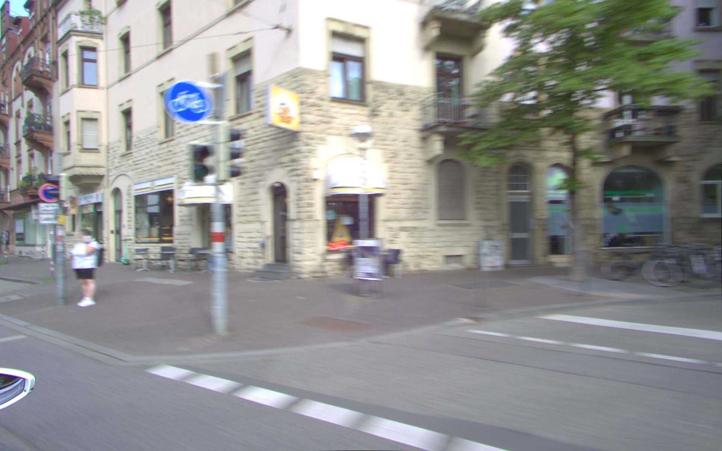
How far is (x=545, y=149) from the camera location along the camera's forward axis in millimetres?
13490

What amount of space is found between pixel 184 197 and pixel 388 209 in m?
6.88

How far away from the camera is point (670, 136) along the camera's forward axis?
1325 centimetres

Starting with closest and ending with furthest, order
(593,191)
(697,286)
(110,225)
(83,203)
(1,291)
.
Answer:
(697,286) → (1,291) → (593,191) → (110,225) → (83,203)

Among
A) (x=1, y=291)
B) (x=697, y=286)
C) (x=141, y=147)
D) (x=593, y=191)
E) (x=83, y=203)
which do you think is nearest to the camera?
(x=697, y=286)

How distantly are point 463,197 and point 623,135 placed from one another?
23.4ft

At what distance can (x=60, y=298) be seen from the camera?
8.23 m

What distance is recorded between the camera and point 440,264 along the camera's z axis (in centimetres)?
1227

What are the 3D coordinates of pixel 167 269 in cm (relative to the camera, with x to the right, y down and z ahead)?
(-710, 132, 1355)

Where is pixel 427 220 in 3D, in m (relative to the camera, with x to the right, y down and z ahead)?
(2.19, -0.37, 12.16)

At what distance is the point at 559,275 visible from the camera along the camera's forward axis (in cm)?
1109

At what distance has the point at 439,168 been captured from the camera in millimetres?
12626

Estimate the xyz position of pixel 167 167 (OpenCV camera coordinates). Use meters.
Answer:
(-8.02, -2.61, 15.29)

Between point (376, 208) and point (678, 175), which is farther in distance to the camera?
point (678, 175)

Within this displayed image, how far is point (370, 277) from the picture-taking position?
816cm

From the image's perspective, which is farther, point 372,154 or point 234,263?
point 234,263

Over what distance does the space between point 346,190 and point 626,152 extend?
10611mm

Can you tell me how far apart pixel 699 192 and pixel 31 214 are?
40.2 metres

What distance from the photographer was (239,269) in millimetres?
12365

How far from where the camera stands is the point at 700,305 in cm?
731

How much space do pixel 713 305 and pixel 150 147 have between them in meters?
19.1

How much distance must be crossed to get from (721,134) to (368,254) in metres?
15.5

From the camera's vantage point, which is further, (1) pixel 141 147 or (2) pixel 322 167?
(1) pixel 141 147
